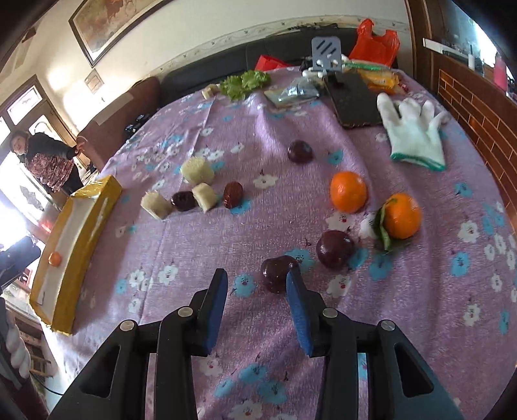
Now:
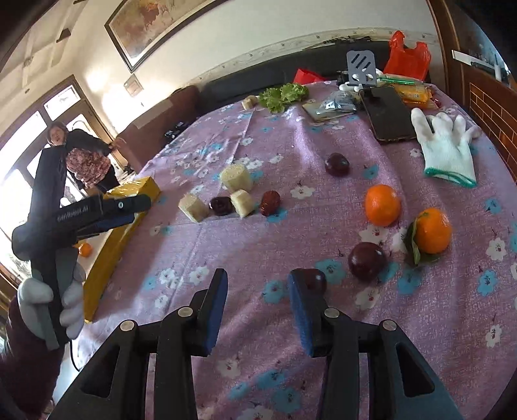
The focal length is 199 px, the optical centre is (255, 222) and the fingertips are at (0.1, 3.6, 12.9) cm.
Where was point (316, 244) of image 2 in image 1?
[282, 234]
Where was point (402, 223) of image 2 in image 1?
[370, 209]
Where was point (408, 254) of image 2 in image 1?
[377, 240]
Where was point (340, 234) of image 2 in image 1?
[306, 223]
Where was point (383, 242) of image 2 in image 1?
[350, 229]
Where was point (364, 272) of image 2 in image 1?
[333, 260]
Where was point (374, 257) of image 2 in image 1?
[343, 244]
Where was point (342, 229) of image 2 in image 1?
[308, 217]
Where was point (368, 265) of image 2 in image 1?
[337, 253]
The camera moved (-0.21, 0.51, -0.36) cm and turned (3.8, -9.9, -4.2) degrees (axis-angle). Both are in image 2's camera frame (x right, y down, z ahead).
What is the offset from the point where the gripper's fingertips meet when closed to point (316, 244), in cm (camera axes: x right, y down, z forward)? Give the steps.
In image 1: (282, 234)
Lens distortion: small
Corrected for the turn = (282, 234) rotated by (-3.8, 9.9, 4.2) degrees = (317, 251)
Disparity in y = 251 - 244 = 7 px, too small to triangulate
Estimated depth ≈ 17.1 cm
Right of the camera ≈ 5.4 cm
Down from the camera ≈ 1.9 cm
Offset = (right, down, depth) - fingertips = (5.4, 1.9, 17.1) - (0.1, 3.6, 12.9) = (5.3, -1.7, 4.2) cm
Between the fingers? no
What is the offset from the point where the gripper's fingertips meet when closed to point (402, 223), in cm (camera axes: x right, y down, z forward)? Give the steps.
In image 1: (370, 209)
Lens distortion: too large to triangulate
Estimated depth ≈ 13.2 cm
Right of the camera ≈ 12.2 cm
Down from the camera ≈ 0.1 cm
Offset = (right, down, depth) - fingertips = (12.2, 0.1, 13.2) - (0.1, 3.6, 12.9) = (12.1, -3.5, 0.3) cm
Between the fingers? no
